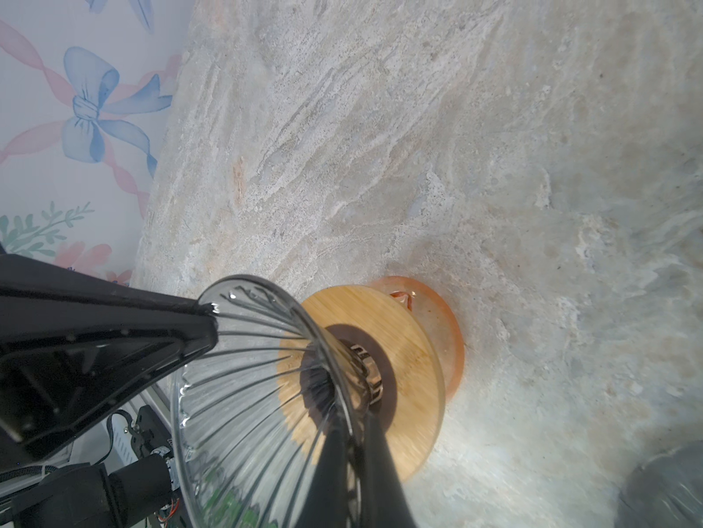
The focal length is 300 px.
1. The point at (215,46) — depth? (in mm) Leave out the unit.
396
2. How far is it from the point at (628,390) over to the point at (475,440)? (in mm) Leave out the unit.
98
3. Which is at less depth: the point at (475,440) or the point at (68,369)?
point at (68,369)
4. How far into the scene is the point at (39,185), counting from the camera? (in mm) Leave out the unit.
423
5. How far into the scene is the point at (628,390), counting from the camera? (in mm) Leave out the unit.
173
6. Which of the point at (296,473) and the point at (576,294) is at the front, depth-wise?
point at (296,473)
